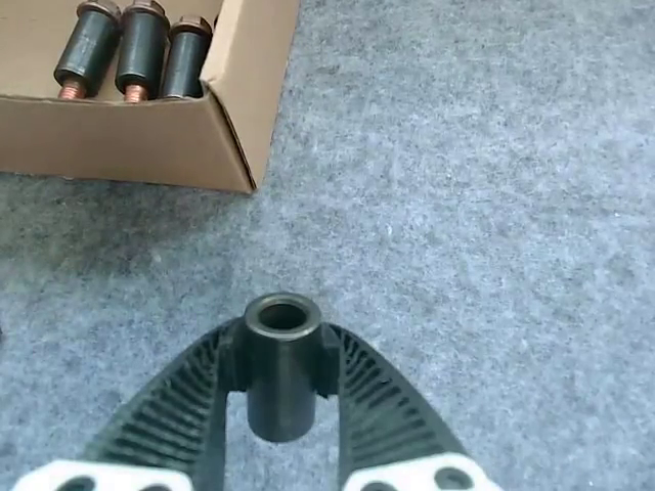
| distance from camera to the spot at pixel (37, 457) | 15.4 cm |
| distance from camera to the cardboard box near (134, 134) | 14.7 cm |
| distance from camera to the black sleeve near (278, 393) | 11.3 cm |
